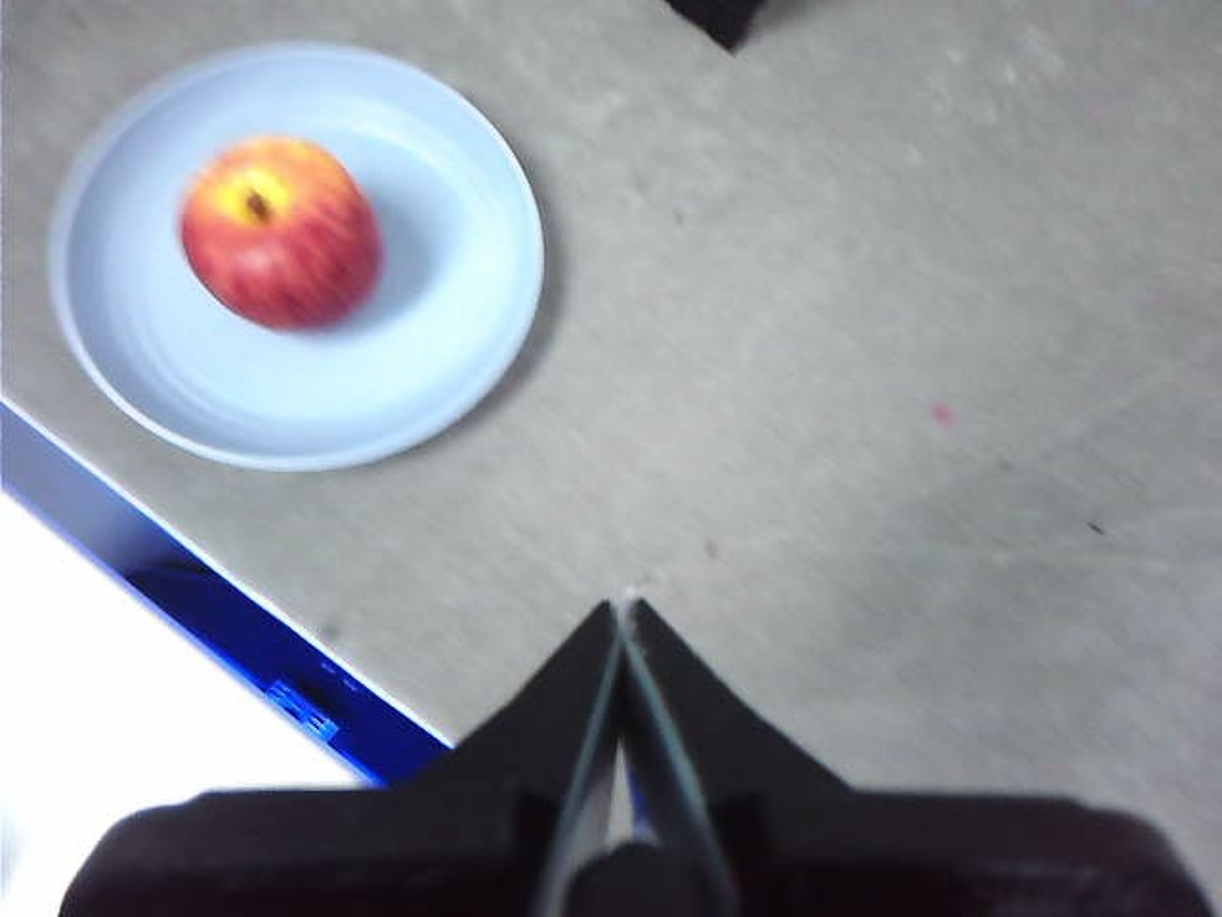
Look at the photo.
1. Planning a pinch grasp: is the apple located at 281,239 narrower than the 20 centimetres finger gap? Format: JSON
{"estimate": true}
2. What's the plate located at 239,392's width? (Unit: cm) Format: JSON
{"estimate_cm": 20.0}
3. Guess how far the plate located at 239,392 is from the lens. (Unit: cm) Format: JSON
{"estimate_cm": 36.8}
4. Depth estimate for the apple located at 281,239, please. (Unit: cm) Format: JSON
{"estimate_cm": 31.8}
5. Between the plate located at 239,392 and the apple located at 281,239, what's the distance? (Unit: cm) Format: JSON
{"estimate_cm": 8.2}
